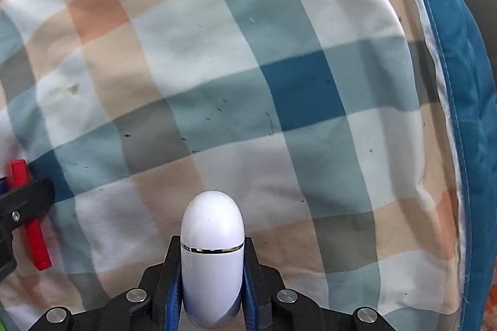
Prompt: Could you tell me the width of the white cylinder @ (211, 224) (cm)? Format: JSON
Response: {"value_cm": 2.1}

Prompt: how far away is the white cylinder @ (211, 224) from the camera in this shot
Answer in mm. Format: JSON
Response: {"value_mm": 83}

